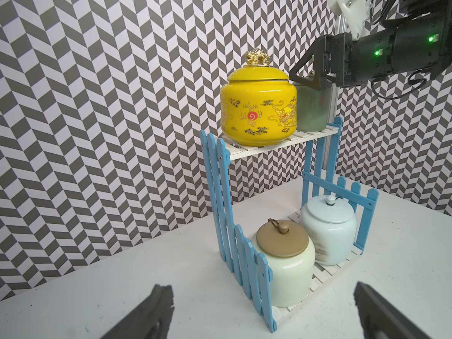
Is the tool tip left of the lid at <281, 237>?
Yes
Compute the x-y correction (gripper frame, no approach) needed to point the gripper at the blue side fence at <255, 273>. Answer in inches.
0.2in to the right, 6.9in down
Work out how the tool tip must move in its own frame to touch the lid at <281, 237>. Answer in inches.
2.2in to the right, 6.4in down, 8.4in forward
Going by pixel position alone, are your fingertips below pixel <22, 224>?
Yes
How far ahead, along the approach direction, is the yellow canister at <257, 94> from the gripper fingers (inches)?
8.8in
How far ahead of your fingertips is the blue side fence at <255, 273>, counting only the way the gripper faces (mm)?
146mm
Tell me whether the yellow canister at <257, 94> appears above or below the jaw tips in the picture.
Above
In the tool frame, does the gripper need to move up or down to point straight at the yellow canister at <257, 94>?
Up
